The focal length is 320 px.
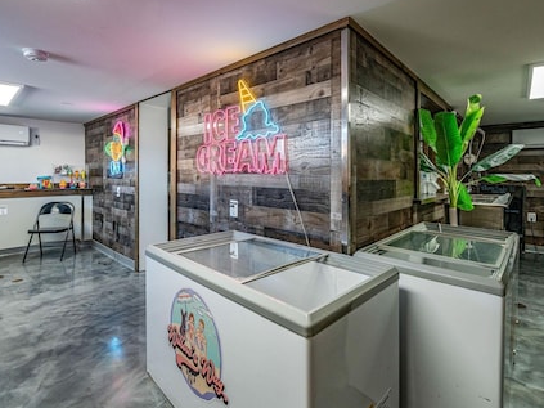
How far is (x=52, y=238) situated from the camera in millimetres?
5461

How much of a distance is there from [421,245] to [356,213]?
63 centimetres

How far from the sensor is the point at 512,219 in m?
5.09

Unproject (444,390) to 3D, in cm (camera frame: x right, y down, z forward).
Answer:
(86, 93, 157)

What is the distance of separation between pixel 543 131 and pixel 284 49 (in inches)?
194

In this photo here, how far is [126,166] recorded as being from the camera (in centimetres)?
438

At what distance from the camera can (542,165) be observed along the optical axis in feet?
16.3

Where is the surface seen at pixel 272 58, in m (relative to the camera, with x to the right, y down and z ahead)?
(0.00, -1.08, 2.32)

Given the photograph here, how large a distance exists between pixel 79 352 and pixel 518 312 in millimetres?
3772

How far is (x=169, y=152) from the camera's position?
4.43 meters

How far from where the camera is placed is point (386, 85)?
2.35m

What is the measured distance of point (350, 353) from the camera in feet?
3.94

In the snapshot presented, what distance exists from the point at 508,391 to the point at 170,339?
2.02 m

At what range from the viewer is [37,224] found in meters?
4.84

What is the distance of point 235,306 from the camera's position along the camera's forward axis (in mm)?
1282

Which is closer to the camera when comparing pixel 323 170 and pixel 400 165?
pixel 323 170

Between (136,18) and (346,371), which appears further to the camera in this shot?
(136,18)

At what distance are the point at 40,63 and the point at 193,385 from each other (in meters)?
2.84

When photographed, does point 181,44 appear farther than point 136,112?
No

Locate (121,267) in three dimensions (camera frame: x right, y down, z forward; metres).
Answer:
(-2.07, 0.87, 4.41)

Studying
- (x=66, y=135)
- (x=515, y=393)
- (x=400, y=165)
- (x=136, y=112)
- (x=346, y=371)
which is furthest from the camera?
(x=66, y=135)

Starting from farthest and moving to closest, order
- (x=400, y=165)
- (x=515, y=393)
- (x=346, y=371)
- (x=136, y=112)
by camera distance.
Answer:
1. (x=136, y=112)
2. (x=400, y=165)
3. (x=515, y=393)
4. (x=346, y=371)

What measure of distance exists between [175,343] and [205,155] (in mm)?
1747
